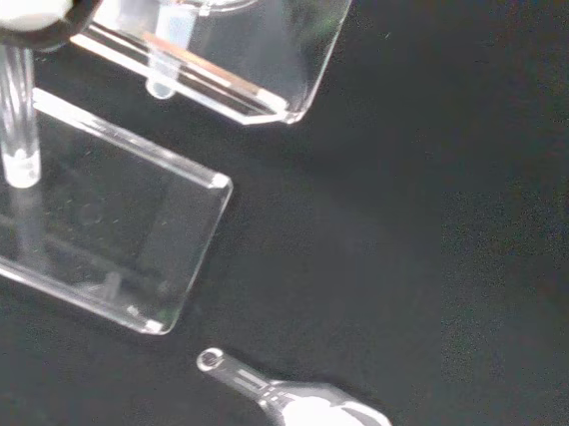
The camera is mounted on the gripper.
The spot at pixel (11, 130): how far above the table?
Approximately 5.5 centimetres
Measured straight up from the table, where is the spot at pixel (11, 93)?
Approximately 8.2 centimetres
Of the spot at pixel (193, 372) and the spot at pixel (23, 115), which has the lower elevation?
The spot at pixel (193, 372)
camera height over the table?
Approximately 30.3 centimetres
